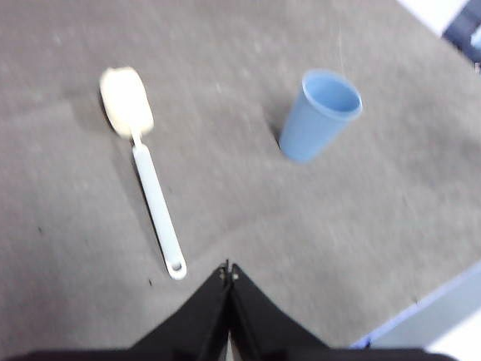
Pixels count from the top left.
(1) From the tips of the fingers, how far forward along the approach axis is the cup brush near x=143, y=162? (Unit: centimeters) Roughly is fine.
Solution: About 31 centimeters
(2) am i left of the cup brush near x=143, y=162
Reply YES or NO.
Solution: NO
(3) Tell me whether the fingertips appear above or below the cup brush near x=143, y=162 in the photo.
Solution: Below
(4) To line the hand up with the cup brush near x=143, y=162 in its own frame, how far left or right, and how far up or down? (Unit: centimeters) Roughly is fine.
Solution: Left 10 centimeters / down 4 centimeters
